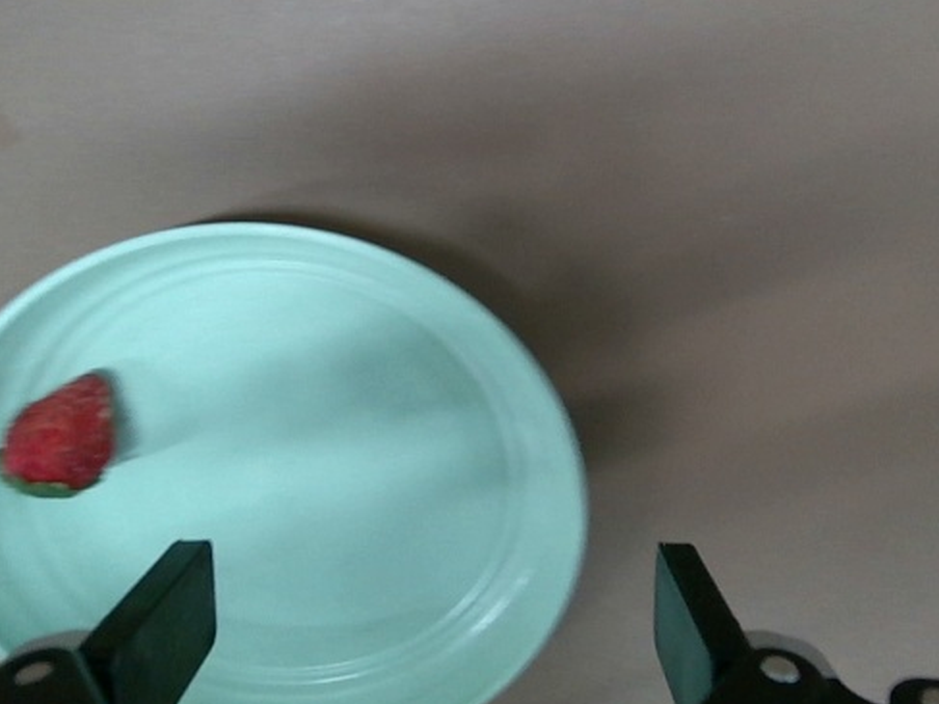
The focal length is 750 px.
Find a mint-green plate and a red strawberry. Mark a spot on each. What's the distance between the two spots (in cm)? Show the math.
Mint-green plate: at (344, 423), depth ≈ 24.2 cm
Red strawberry: at (56, 452), depth ≈ 21.3 cm
Gap in the image plane ≈ 7.7 cm
Depth gap = 24.2 − 21.3 = 2.9 cm
Distance = √(gap in the image plane² + depth gap²) = √(7.7² + 2.9²) = 8.2 cm
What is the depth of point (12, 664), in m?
0.103
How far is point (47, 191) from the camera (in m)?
0.218
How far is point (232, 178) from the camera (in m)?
0.221
